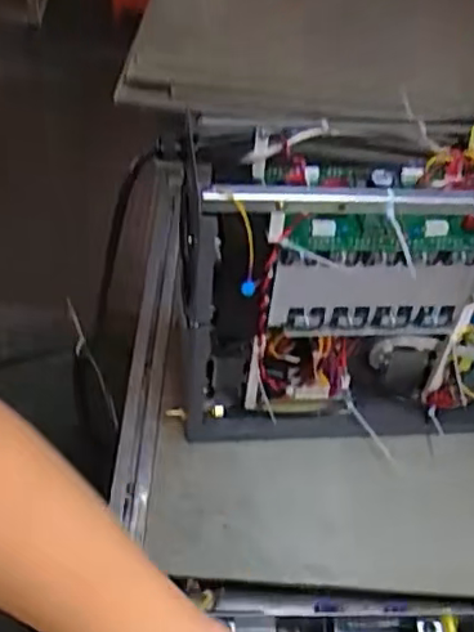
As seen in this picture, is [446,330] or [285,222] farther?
[446,330]

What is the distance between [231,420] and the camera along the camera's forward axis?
2.698 feet

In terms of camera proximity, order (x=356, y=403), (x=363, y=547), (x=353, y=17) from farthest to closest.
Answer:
(x=353, y=17) > (x=356, y=403) > (x=363, y=547)

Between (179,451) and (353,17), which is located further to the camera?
(353,17)

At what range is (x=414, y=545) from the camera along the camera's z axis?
742 mm

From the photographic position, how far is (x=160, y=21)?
1172mm

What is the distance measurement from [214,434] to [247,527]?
11.7 centimetres

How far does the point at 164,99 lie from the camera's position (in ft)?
3.563

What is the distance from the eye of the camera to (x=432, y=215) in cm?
69.0

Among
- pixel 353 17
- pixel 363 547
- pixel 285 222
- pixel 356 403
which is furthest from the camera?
pixel 353 17

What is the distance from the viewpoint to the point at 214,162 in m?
0.759

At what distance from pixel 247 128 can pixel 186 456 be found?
345 millimetres

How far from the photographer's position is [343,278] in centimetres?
72.2

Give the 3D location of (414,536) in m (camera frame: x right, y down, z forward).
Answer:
(0.193, 0.238, 0.752)

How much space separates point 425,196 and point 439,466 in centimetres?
32.7

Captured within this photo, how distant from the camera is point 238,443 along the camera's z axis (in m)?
0.810

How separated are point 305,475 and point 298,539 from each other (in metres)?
0.075

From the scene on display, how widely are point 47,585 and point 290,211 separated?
1.425 feet

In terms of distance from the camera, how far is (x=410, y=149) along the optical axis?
75.3 cm

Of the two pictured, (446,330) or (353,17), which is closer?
(446,330)

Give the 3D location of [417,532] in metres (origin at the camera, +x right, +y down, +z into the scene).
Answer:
(0.198, 0.235, 0.756)

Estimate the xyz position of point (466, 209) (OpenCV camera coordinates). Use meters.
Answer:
(0.210, -0.094, 0.678)

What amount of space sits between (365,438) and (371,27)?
1.033 metres
